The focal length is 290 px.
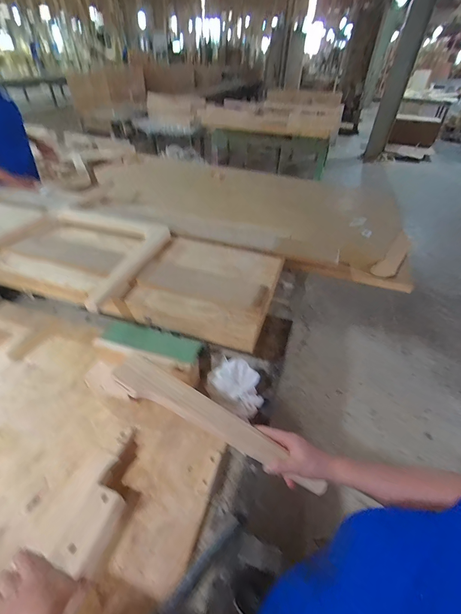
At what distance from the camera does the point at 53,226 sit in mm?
967

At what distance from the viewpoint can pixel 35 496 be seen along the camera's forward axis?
568 millimetres

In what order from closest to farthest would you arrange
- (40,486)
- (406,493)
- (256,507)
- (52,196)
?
1. (406,493)
2. (40,486)
3. (256,507)
4. (52,196)

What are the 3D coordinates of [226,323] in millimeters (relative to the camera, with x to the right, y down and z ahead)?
(-9, 40, 726)

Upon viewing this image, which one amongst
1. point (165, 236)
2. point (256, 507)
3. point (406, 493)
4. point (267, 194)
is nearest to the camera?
point (406, 493)

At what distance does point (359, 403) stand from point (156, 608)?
135.8cm

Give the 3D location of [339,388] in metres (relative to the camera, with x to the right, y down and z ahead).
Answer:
(0.624, 0.469, 1.671)

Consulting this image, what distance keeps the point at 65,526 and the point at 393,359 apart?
1858 mm

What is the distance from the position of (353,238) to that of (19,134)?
1.88 metres

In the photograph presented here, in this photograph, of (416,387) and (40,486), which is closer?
(40,486)

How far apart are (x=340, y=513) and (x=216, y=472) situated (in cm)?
80.9

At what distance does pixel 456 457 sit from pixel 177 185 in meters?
2.12

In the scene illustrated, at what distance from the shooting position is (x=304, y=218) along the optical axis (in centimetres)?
166.0

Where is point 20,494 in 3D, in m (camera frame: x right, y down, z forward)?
(-0.413, 0.369, 0.572)

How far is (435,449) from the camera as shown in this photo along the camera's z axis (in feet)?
4.61

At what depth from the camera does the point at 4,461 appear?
24.37 inches

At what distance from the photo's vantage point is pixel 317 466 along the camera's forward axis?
496 millimetres

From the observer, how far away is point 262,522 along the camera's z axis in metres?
1.13

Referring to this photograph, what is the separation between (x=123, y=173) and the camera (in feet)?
5.70

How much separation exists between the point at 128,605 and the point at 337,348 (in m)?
1.62

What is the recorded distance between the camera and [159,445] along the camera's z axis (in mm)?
649

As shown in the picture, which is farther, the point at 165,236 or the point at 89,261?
the point at 165,236

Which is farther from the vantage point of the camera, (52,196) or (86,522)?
(52,196)
